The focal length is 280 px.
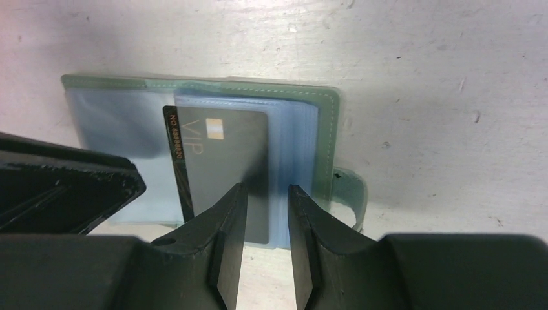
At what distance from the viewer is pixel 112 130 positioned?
0.529 feet

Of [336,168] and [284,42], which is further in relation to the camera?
[336,168]

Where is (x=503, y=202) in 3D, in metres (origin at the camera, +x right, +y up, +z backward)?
(0.111, -0.023, -0.133)

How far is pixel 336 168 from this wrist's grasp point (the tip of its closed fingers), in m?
0.04

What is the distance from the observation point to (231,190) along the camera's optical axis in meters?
0.13

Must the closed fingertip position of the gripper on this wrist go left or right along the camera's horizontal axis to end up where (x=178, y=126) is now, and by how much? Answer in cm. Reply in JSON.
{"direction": "left", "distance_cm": 4.5}

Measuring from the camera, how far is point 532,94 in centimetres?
11.0

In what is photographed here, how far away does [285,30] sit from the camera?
4.85 inches

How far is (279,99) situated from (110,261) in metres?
0.11

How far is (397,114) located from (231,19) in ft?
0.28

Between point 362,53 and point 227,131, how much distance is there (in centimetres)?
7.1

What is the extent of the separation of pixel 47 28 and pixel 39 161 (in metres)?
0.09

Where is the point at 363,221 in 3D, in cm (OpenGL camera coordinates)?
(5.2, -3.8, -15.9)

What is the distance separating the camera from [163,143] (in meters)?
0.16

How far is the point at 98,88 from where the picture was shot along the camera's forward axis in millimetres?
154

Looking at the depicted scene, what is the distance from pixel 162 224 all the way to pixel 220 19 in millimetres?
144

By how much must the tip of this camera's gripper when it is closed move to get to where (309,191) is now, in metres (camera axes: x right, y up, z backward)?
(0.023, -0.002, -0.003)

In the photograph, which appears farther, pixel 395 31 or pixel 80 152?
pixel 80 152

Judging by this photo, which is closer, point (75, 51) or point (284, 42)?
point (284, 42)

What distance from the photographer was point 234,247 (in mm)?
97

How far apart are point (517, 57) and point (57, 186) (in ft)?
0.62

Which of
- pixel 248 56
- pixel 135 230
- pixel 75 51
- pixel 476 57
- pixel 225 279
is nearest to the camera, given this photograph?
pixel 225 279

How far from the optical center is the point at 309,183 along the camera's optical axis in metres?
0.15

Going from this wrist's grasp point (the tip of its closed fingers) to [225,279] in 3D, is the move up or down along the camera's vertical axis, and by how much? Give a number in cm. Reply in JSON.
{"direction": "down", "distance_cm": 1.7}

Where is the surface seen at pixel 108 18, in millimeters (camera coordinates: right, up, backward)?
(-84, 70, -142)

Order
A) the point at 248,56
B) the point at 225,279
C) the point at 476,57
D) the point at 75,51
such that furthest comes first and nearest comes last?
the point at 75,51
the point at 248,56
the point at 476,57
the point at 225,279

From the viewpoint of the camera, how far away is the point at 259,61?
132mm
